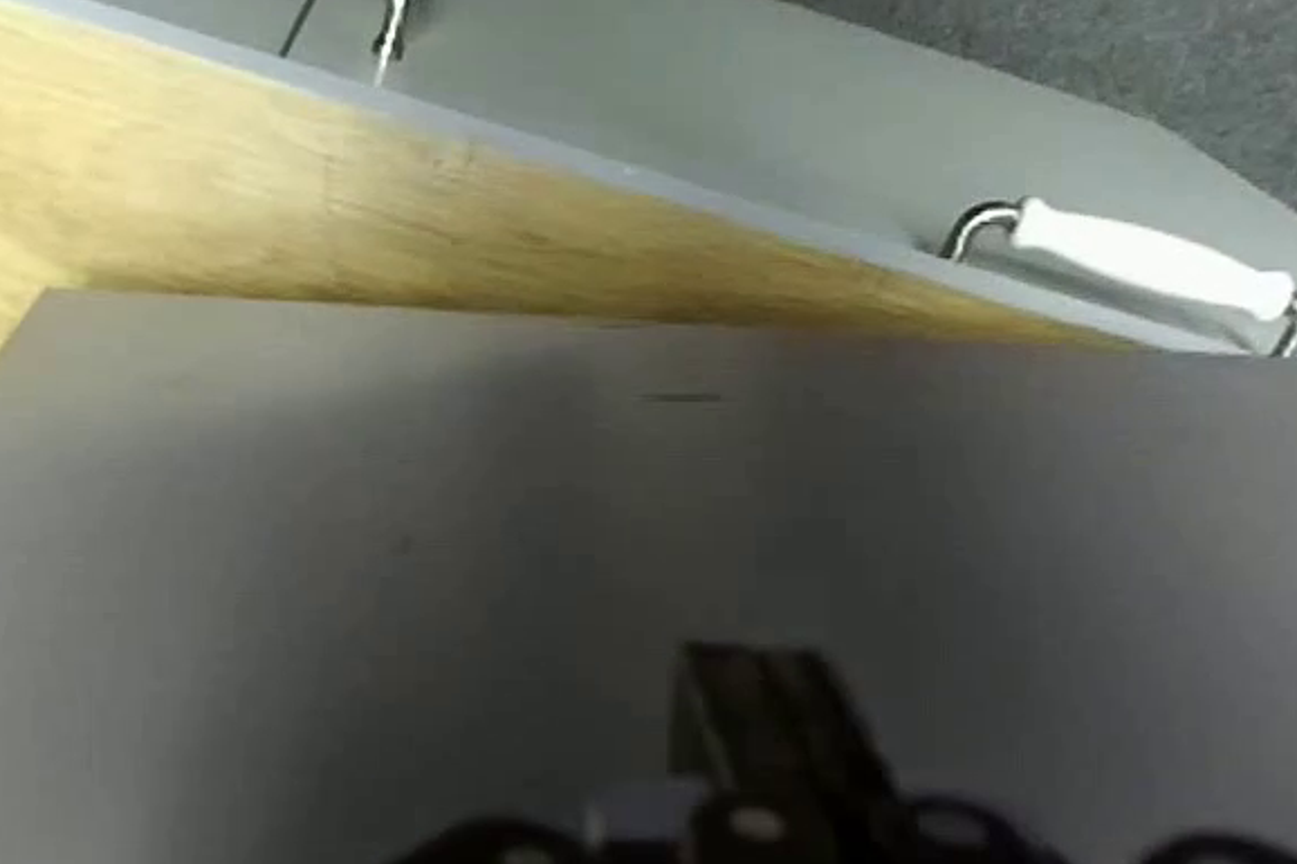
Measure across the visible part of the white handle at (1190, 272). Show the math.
Real span ≈ 10.3 cm
Edges: (1012, 218), (1293, 304)
Span in the image = √((1293 − 1012)² + (304 − 218)²) = 294 px
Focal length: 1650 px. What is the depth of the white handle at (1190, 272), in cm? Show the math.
Depth = focal length × real span / span in the image = 1650 × 10.3 / 294 = 57.8 cm
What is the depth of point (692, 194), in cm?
47.7
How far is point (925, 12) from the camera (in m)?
1.274
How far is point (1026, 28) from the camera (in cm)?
127.9
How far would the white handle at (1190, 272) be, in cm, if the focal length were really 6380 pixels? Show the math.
Depth = focal length × real span / span in the image = 6380 × 10.3 / 294 = 223.5 cm
